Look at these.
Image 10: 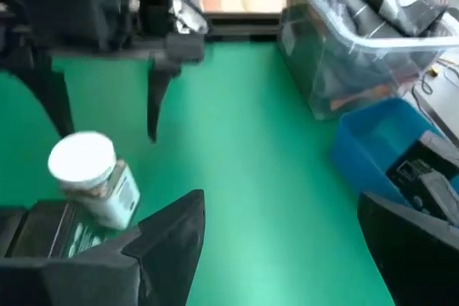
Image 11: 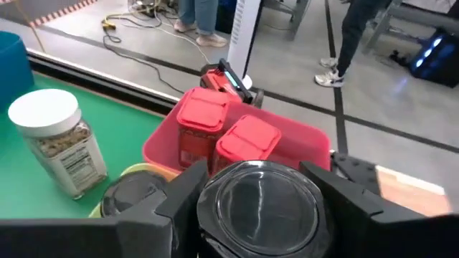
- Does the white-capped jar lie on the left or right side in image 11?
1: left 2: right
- 1
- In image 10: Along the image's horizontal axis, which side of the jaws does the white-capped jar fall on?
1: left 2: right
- 1
